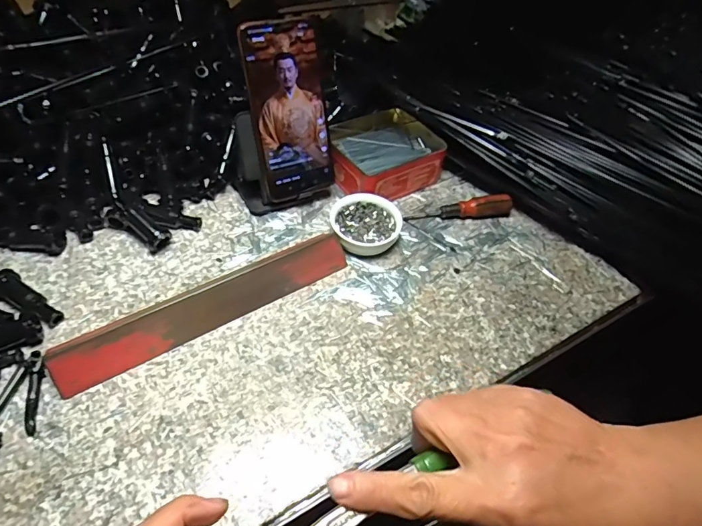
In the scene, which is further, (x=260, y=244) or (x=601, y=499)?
(x=260, y=244)

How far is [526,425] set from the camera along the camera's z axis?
0.727ft

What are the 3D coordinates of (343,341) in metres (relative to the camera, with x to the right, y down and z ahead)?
(-0.007, 0.069, 0.400)

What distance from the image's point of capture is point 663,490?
0.703ft

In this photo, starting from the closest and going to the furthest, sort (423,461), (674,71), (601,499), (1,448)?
(601,499) → (423,461) → (1,448) → (674,71)

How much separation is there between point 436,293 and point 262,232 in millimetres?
189

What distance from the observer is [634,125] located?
0.478 meters

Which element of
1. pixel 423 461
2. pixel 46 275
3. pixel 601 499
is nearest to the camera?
pixel 601 499

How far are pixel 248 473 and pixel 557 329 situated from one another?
30.1 centimetres

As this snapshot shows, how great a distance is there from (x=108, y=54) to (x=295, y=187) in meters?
0.253

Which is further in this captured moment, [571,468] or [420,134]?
[420,134]

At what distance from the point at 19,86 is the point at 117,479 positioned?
1.375 feet

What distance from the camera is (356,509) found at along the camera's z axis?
0.702ft

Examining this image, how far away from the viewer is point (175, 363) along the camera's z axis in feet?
1.217

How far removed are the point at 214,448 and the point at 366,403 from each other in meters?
0.119

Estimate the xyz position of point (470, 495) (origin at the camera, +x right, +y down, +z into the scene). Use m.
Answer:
(0.053, 0.104, 0.206)

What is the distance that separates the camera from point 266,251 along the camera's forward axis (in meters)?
0.461

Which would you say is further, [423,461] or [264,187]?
[264,187]

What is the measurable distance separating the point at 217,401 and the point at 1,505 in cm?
14.5

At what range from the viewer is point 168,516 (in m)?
0.197

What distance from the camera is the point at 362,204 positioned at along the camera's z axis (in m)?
0.492

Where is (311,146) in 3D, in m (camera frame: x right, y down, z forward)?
(-0.042, -0.122, 0.479)

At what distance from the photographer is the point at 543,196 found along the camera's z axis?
19.28 inches
